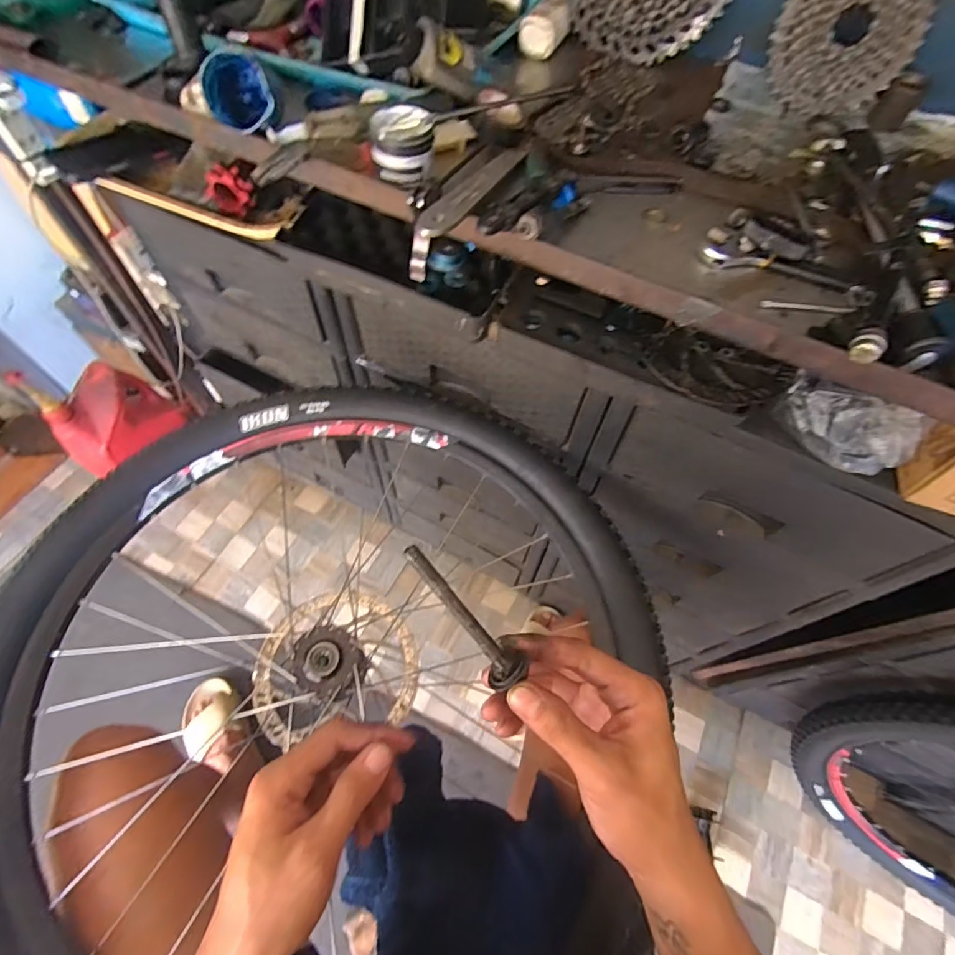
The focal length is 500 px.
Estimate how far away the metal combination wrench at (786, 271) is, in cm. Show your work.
Edges: (702, 261), (872, 295)
True span across the line of sight ≈ 14.2 cm
Span in pixels = √((872 − 702)² + (295 − 261)²) = 173 px
Distance = focal length × true span / span in pixels = 500 × 14.2 / 173 = 41.0 cm
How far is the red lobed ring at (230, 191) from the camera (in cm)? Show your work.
Edges: (236, 161), (236, 218)
True span across the line of sight ≈ 6.7 cm
Span in pixels = 218 − 161 = 57 px
Distance = focal length × true span / span in pixels = 500 × 6.7 / 57 = 58.8 cm
